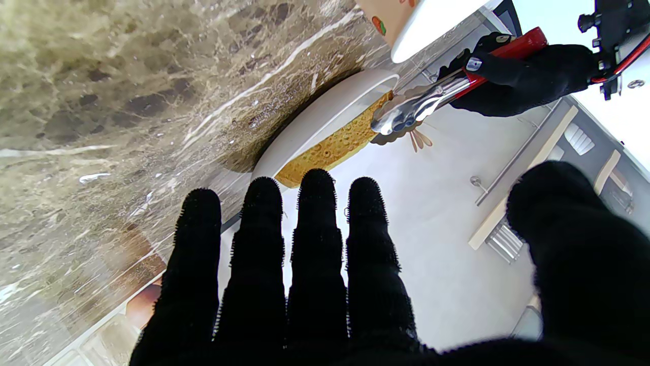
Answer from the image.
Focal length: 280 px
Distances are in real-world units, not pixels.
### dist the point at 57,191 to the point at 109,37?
9.1 centimetres

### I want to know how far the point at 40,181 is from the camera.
12.3 centimetres

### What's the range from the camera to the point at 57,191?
13.6 centimetres

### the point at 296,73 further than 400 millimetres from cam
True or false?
false

